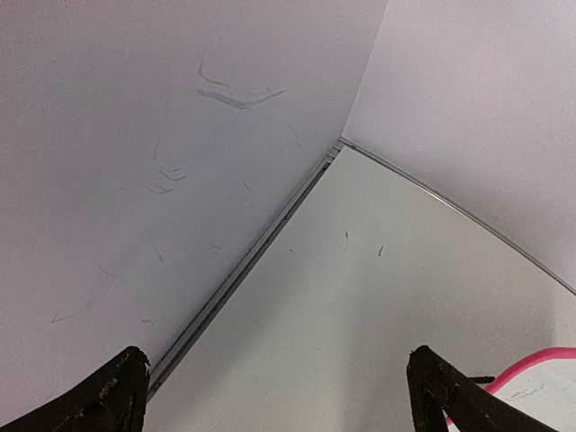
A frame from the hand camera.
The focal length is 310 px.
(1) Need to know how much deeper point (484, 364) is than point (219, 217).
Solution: 7.4 cm.
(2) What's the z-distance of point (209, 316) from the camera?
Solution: 40.0 cm.
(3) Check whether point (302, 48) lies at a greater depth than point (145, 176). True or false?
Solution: True.
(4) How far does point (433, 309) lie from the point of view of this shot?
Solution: 43.1 cm.
